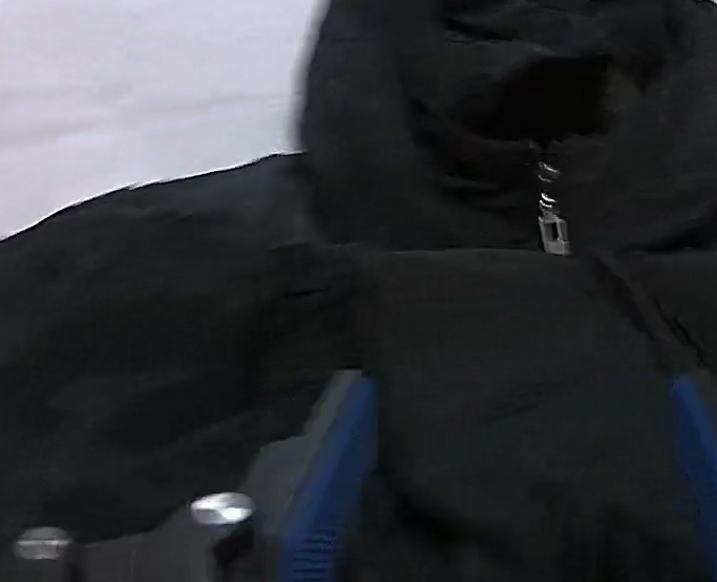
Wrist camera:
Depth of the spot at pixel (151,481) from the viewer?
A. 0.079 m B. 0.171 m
B. 0.171 m
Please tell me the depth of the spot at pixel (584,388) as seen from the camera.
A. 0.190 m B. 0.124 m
A. 0.190 m
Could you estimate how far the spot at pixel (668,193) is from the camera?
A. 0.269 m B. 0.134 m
A. 0.269 m
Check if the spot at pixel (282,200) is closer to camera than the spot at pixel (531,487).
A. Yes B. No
B. No
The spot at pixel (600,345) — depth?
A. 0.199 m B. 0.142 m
A. 0.199 m
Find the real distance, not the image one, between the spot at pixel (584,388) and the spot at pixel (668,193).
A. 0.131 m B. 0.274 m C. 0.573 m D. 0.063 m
A. 0.131 m
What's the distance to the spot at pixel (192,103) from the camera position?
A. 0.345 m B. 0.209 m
A. 0.345 m
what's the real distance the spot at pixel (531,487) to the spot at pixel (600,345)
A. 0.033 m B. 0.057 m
B. 0.057 m
